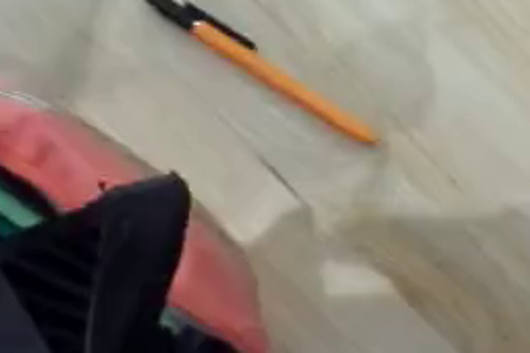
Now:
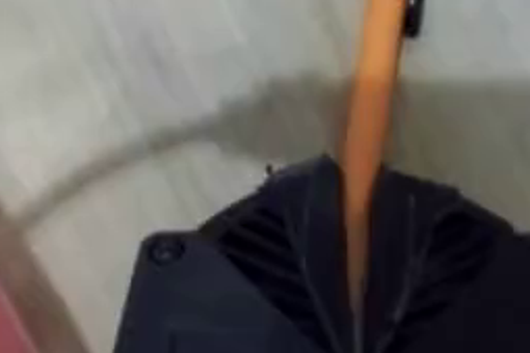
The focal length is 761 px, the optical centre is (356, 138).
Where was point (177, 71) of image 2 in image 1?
[214, 69]
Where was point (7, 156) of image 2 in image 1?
[146, 141]
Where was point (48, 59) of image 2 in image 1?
[150, 87]
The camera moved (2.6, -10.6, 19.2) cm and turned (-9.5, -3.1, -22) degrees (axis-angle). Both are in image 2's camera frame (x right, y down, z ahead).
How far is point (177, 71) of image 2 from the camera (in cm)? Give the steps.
In image 1: (214, 69)
Lens distortion: small
Corrected for the turn = (214, 69) rotated by (9.5, 3.1, 22) degrees = (313, -100)
Parallax in y = -100 - 71 = -171 px
Pixels from centre = -100 - 138 = -238 px
Depth = (focal length * move down - pixels from centre * move ahead) / parallax = (761 * (-10.6) - (-238) * 19.2) / (-171) = (-8066.6 - (-4569.6)) / (-171) = -3497 / (-171) = 20.5 cm
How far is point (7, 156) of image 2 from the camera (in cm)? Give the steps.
In image 1: (146, 141)
Lens distortion: small
Corrected for the turn = (146, 141) rotated by (9.5, 3.1, 22) degrees = (223, -55)
Parallax in x = 223 - 7 = 216 px
Pixels from centre = 223 - 356 = -133 px
Depth = (focal length * move right - pixels from centre * move ahead) / parallax = (761 * 2.6 - (-133) * 19.2) / 216 = (1978.6 - (-2553.6)) / 216 = 4532.2 / 216 = 21.0 cm
